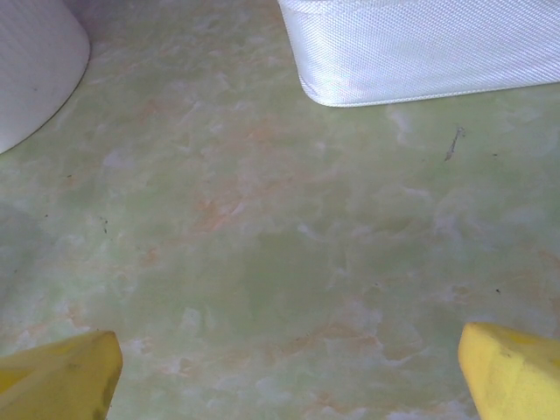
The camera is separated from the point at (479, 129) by 0.211 m.
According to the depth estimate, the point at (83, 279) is 0.239 m from the camera.
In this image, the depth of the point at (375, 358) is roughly 0.170 m.
